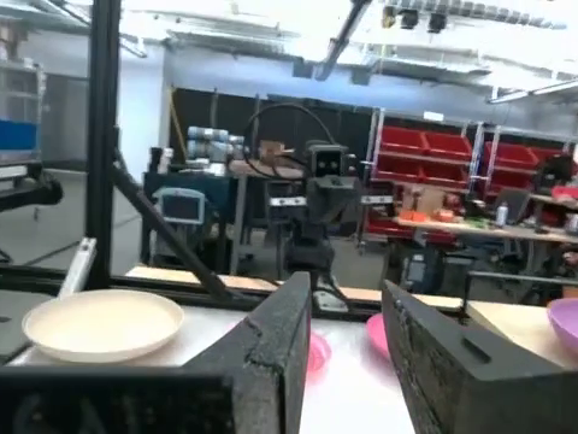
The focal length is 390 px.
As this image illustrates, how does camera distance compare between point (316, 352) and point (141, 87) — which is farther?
point (141, 87)

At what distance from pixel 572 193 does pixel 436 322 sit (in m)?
4.045

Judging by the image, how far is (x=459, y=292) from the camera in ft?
9.375

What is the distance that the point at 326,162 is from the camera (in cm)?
55.8

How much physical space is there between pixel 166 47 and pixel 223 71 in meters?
0.723

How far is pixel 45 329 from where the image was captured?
0.501 metres

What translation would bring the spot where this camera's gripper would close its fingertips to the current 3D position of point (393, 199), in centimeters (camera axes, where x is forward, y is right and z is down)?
(43.4, 13.2, -4.4)

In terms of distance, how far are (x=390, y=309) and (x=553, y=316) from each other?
334 millimetres

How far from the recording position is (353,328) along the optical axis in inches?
25.93

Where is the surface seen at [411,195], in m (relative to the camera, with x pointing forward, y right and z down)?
(3.092, 0.983, -0.169)

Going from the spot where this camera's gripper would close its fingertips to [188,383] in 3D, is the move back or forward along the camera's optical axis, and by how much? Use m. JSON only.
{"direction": "back", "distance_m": 0.073}

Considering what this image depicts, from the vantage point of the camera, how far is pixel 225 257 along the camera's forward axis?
2968 mm

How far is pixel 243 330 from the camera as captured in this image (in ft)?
0.235

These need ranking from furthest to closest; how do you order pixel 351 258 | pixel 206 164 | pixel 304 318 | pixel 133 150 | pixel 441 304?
pixel 133 150 > pixel 351 258 > pixel 206 164 > pixel 441 304 > pixel 304 318

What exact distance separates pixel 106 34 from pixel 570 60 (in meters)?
4.903

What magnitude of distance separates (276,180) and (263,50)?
4.545m

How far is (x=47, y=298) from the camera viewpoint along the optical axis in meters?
0.667

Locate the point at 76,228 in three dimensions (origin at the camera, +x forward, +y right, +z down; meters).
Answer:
(3.846, -2.061, 0.111)

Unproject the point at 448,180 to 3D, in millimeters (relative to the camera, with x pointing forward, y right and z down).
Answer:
(3680, 1533, -352)

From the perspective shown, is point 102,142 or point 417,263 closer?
point 102,142

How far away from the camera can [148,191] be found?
8.396 ft

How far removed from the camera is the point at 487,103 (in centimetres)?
470.5

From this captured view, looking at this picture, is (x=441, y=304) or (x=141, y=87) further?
(x=141, y=87)

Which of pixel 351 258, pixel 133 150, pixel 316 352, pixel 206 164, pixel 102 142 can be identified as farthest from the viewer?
pixel 133 150

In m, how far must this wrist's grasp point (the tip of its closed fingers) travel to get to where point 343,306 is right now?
0.613

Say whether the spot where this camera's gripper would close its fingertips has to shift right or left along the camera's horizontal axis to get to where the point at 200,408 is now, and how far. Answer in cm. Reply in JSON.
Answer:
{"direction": "left", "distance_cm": 2.3}

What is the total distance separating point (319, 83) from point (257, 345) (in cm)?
497.9
